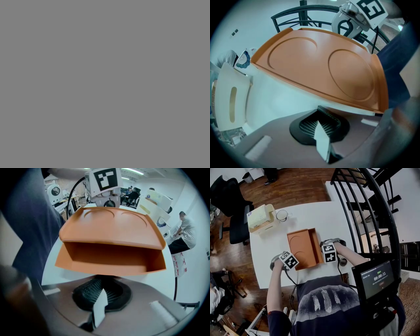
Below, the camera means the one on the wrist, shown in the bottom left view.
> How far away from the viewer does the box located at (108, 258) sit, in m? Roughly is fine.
Approximately 0.13 metres
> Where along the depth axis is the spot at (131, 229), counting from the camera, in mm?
Approximately 93 millimetres
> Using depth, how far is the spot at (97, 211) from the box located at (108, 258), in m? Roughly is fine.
Approximately 0.14 metres
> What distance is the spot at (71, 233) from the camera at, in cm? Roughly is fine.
Approximately 8 centimetres
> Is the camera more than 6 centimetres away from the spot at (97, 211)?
Yes
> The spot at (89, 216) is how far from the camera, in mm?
Approximately 106 millimetres
